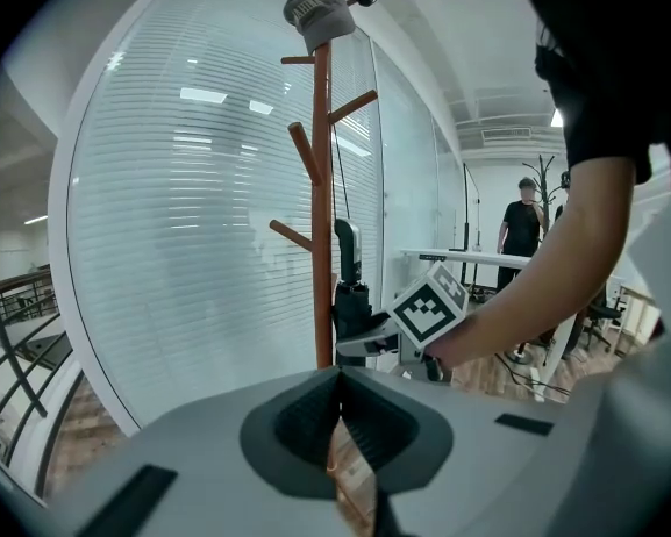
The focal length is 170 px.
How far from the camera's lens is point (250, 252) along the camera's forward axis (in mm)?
440

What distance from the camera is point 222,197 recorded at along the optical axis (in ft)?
1.223

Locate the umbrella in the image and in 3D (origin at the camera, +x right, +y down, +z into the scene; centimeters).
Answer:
(348,290), at (2.0, 3.3, 27.0)

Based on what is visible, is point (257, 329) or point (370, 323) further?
point (257, 329)

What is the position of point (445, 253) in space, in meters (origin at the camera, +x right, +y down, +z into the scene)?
(0.577, -0.082, 0.832)

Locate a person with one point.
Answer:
(521, 231)

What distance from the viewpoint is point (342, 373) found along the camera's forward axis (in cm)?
9.3

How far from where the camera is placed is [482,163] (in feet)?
7.705

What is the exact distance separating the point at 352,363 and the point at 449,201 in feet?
7.356

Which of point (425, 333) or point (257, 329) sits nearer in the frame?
point (425, 333)

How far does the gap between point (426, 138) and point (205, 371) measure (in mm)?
2005

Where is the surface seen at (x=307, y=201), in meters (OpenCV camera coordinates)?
(-0.089, -0.216, 0.545)

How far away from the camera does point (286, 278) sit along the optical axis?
0.524m

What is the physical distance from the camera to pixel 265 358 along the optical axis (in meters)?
0.487

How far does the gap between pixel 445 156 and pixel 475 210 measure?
2.416 feet

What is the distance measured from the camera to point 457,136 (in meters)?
2.340

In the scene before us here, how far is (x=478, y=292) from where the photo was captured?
2302 mm

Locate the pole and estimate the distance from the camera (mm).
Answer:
[323, 214], 267 mm

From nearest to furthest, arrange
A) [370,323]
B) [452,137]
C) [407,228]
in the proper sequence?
[370,323]
[407,228]
[452,137]

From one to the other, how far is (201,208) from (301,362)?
1.886 feet
